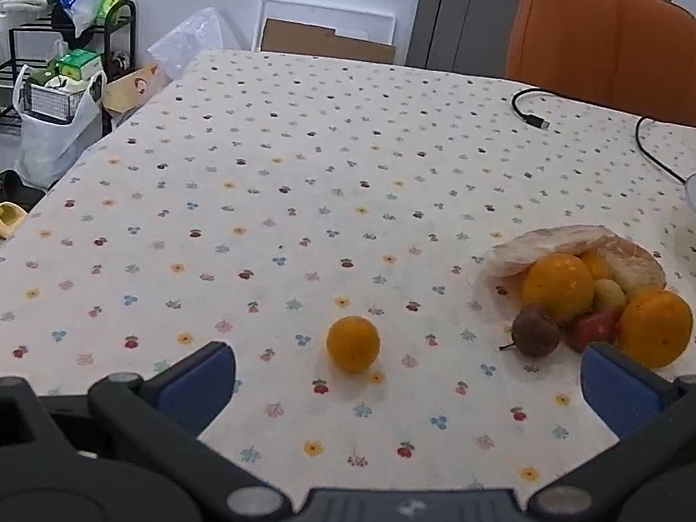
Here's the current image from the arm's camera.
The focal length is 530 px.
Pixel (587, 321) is 1.8 cm above the table.
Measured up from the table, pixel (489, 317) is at 0.0 cm.
